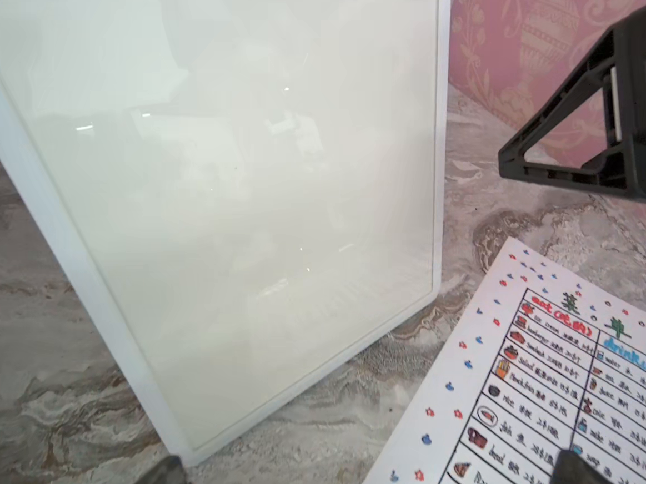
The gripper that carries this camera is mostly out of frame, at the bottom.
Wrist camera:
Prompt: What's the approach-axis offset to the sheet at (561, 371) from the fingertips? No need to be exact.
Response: 18 cm.

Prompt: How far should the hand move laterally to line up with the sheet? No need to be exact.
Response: Right 16 cm.

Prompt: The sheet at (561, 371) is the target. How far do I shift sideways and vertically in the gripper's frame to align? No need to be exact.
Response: Right 16 cm / down 13 cm.

